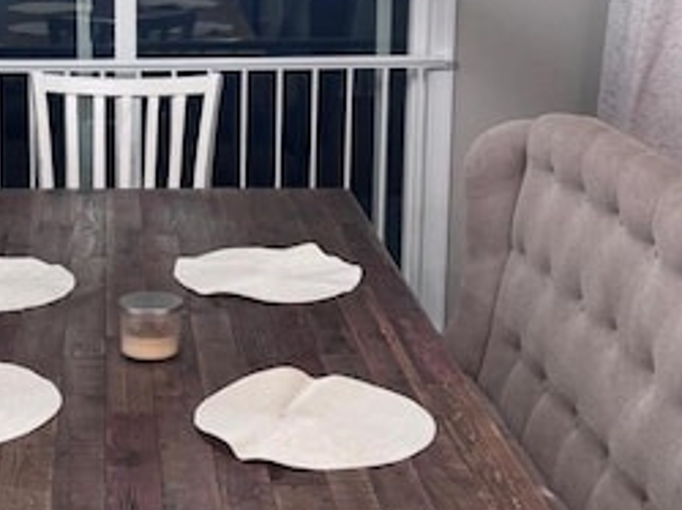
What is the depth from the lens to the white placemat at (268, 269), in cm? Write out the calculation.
Opposite edges: (176, 282), (361, 270)
Physical size across the line of sight ≈ 32.1 cm
Apparent size = √((361 − 176)² + (282 − 270)²) = 185 px
Focal length ≈ 1530 px
Depth = focal length × physical size ÷ apparent size = 1530 × 32.1 ÷ 185 = 265.5 cm
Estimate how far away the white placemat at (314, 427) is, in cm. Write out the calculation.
Opposite edges: (199, 404), (433, 442)
Physical size across the line of sight ≈ 31.3 cm
Apparent size = √((433 − 199)² + (442 − 404)²) = 237 px
Depth = focal length × physical size ÷ apparent size = 1530 × 31.3 ÷ 237 = 202.1 cm
